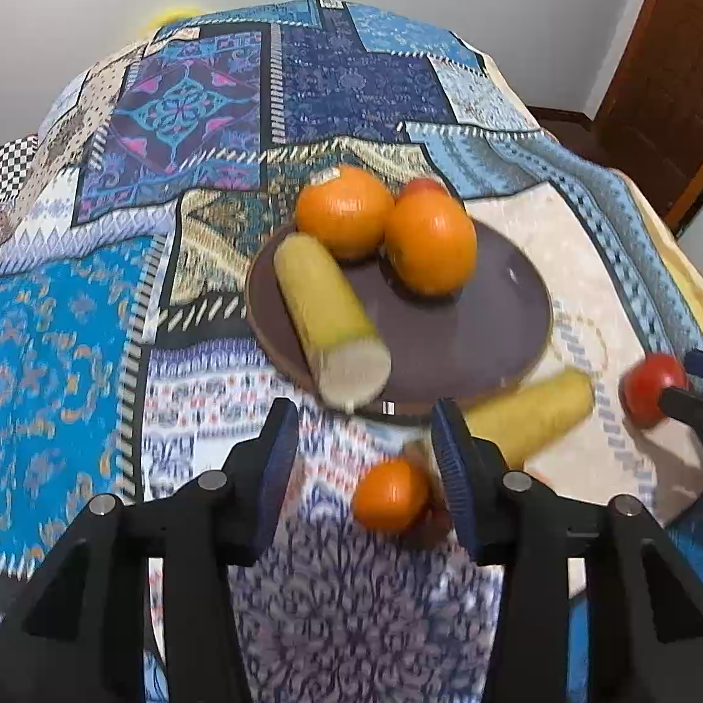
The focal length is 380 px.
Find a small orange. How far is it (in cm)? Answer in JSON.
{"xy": [429, 233], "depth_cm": 21.3}
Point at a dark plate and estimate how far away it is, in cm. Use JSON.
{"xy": [471, 345], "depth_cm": 22.5}
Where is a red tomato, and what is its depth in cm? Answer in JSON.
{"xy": [658, 371], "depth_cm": 18.9}
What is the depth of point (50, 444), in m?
0.152
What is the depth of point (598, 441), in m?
0.194
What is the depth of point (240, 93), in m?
0.357
